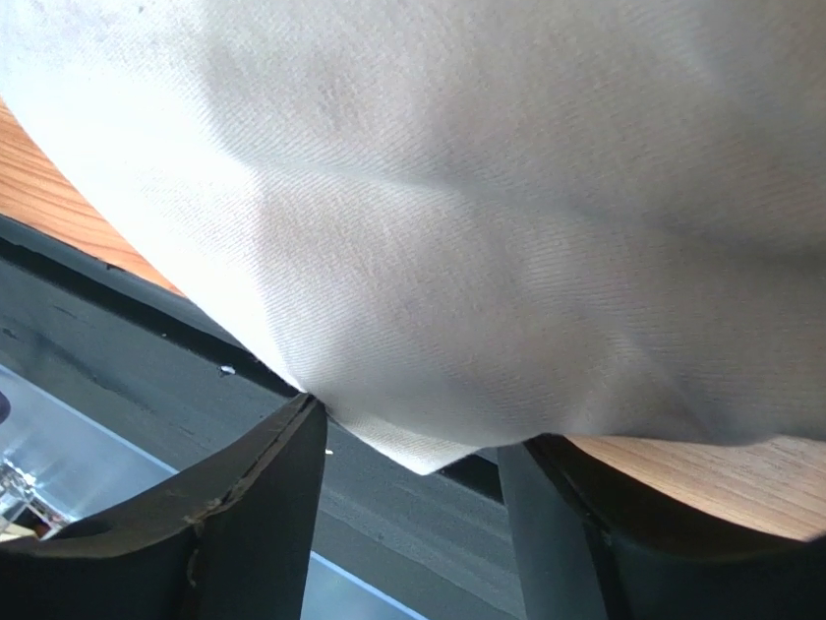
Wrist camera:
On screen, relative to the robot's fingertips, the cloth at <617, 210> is higher.
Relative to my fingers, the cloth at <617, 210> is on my right.
